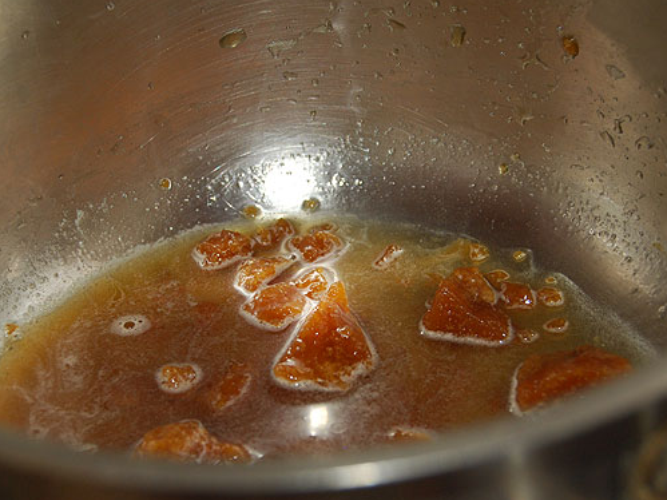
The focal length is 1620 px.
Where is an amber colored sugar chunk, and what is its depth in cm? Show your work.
Location: (563, 375)
Endpoints: (512, 391), (626, 358)
Size in the image = sqrt((626 - 512)^2 + (391 - 358)^2) = 119 px
Actual size: about 2.4 cm
Depth = focal length * actual size / size in the image = 1620 * 2.4 / 119 = 32.7 cm
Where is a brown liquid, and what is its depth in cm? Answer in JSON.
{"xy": [211, 336], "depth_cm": 35.7}
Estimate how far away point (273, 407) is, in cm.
33.8
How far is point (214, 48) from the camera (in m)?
0.382
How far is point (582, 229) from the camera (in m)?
0.375
